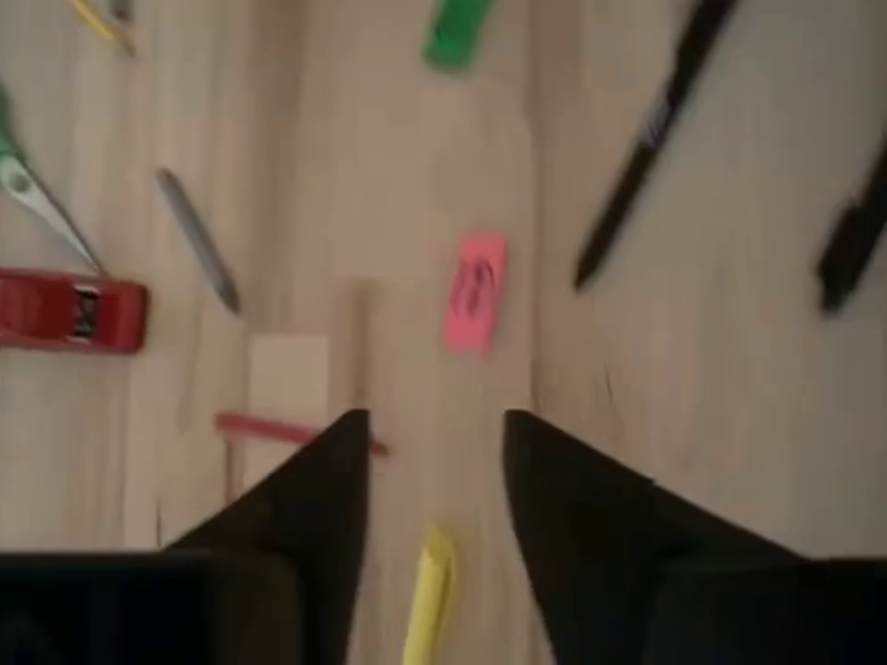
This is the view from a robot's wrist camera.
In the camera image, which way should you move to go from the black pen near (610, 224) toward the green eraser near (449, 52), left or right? Left.
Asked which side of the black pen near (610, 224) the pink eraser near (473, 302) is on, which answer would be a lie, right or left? Right.
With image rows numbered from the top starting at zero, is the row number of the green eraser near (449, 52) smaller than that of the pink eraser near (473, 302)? Yes.
